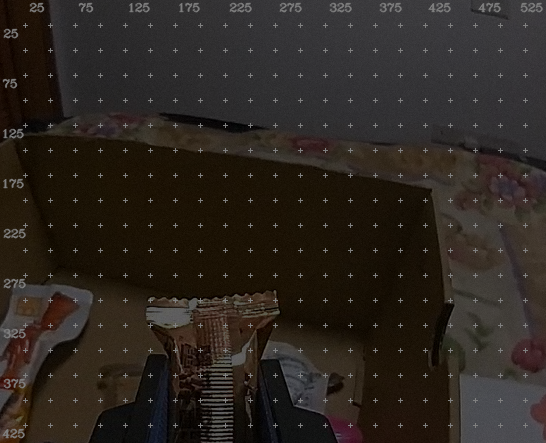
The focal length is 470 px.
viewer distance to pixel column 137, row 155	30 cm.
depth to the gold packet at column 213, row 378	11 cm.
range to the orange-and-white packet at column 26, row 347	28 cm.
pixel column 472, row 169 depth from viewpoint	116 cm.
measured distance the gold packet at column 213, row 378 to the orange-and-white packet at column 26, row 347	23 cm.
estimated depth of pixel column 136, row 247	34 cm.
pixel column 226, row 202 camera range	31 cm.
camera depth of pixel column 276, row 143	127 cm.
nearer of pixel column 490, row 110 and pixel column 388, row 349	Pixel column 388, row 349.
